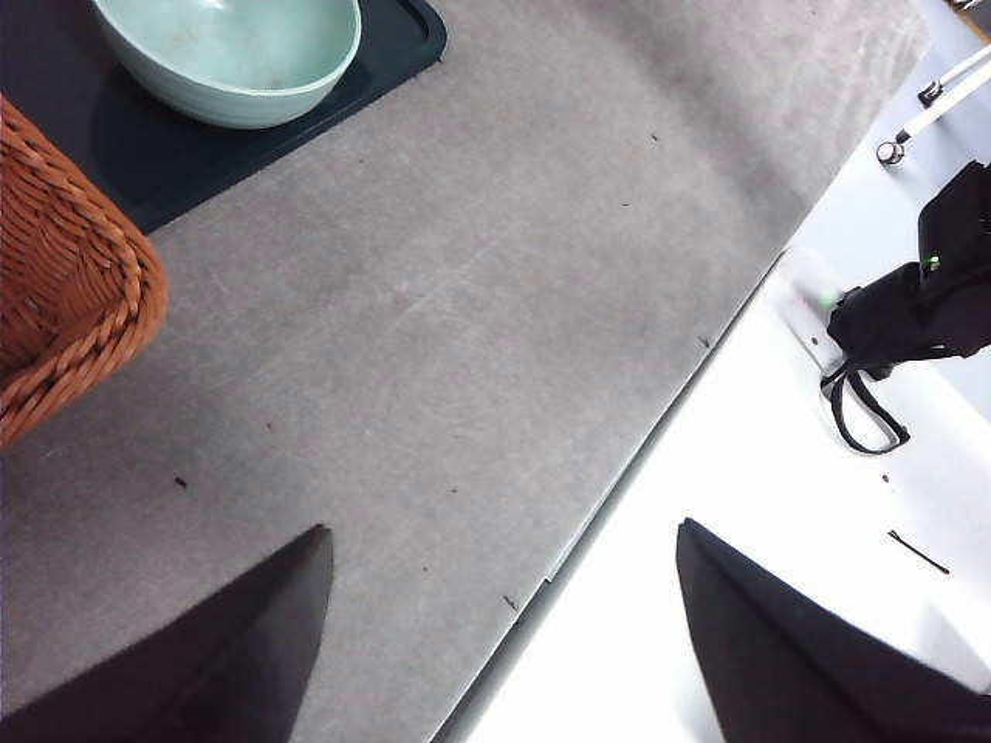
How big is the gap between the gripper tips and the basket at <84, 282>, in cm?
The basket at <84, 282> sits 22.6 centimeters from the gripper's fingertips.

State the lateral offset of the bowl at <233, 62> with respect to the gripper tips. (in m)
The left/right displacement of the bowl at <233, 62> relative to the tool tip is 0.146 meters to the left.

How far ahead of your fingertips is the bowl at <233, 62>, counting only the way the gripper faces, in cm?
The gripper's remaining advance to be level with the bowl at <233, 62> is 30.4 centimeters.

